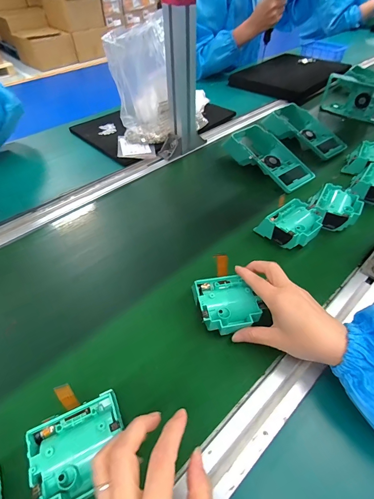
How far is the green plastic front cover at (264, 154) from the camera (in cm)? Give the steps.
Endpoints: (236, 132), (300, 187)
True size ≈ 17.0 cm
Apparent size = √((300 - 236)² + (187 - 132)²) = 84 px
Focal length ≈ 290 px
Depth = focal length · true size / apparent size = 290 · 17.0 / 84 = 58.7 cm
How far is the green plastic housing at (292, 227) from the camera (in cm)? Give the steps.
Endpoints: (253, 230), (322, 218)
True size ≈ 10.7 cm
Apparent size = √((322 - 253)² + (230 - 218)²) = 70 px
Depth = focal length · true size / apparent size = 290 · 10.7 / 70 = 44.3 cm
